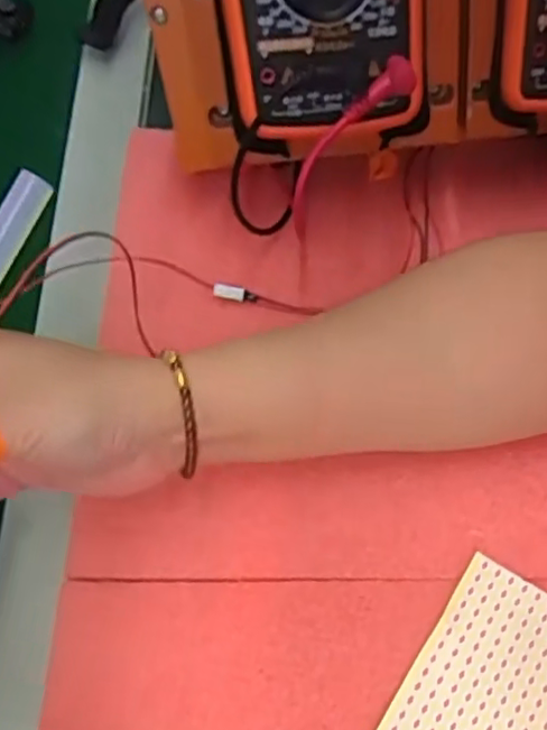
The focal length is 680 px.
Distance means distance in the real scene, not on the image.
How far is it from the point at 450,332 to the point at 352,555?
0.111 metres

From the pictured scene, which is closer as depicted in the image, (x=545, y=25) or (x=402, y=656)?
(x=402, y=656)

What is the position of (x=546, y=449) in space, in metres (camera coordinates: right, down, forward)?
(0.137, 0.041, 0.325)

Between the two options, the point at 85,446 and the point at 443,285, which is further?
the point at 443,285

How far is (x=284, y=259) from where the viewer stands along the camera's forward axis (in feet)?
1.286

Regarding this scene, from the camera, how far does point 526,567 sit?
0.294m

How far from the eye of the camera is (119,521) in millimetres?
328

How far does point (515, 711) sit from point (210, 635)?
0.139 meters

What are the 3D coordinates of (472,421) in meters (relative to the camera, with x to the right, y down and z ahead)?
(0.092, 0.026, 0.305)

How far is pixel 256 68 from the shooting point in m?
0.340

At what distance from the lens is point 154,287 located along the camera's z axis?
1.236 feet

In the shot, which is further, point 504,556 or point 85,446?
point 504,556

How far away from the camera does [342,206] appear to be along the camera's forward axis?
15.54 inches

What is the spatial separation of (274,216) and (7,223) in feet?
0.554

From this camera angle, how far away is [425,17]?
336mm

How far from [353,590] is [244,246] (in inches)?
7.64

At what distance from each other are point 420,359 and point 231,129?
0.149 meters

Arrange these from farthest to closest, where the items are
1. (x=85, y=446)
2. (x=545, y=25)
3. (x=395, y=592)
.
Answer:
(x=545, y=25) → (x=395, y=592) → (x=85, y=446)

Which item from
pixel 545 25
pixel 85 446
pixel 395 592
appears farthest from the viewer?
pixel 545 25

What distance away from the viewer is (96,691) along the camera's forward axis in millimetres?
288

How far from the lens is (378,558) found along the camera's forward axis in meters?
0.306

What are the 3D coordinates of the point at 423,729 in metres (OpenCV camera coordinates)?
(0.062, 0.153, 0.260)

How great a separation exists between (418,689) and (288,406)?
0.134m
